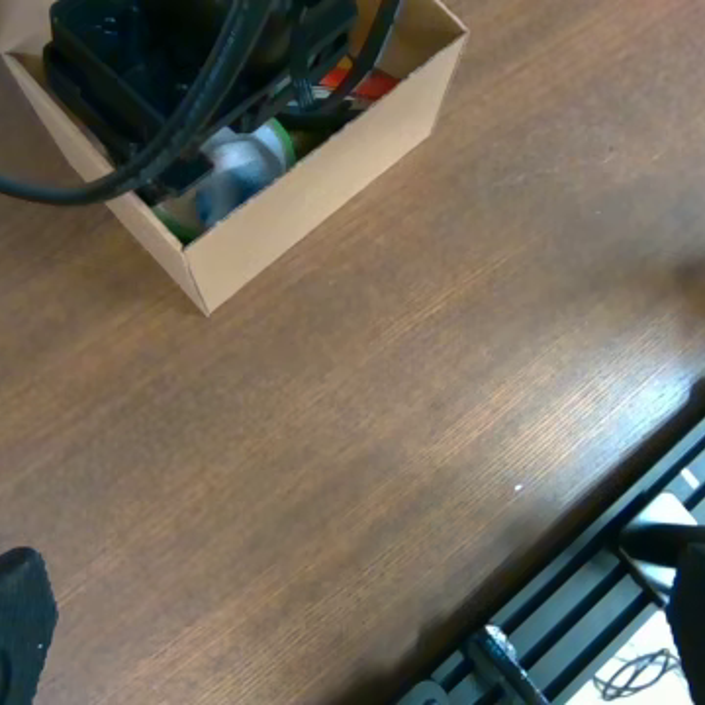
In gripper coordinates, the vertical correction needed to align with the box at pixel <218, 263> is 2.7cm down.
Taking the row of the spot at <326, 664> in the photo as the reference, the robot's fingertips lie above it.
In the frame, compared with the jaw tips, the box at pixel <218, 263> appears higher.
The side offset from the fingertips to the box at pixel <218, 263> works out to 7.5cm to the left.
